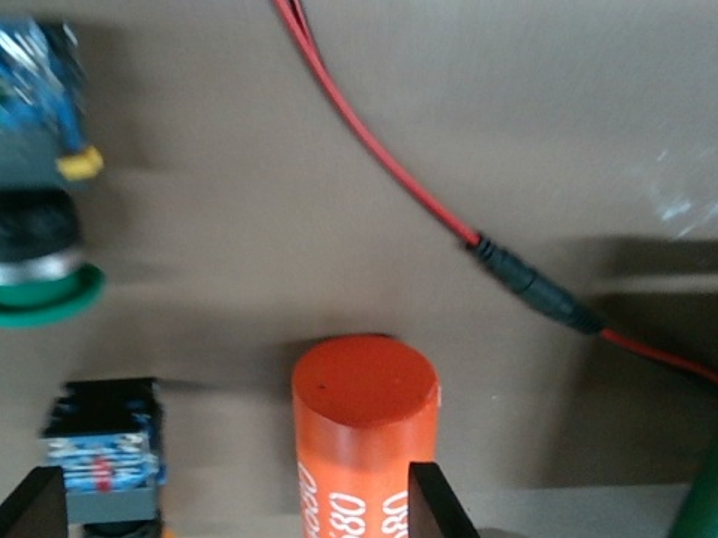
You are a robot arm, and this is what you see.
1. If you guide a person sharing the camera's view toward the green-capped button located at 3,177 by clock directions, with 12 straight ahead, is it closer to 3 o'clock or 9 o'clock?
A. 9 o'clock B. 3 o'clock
A. 9 o'clock
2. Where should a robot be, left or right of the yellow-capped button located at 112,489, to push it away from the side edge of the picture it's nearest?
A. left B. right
A. left
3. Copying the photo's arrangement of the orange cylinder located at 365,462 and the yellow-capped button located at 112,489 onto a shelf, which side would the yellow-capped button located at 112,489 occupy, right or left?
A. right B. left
B. left
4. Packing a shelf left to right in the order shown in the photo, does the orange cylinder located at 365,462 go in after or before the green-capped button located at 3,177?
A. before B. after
B. after
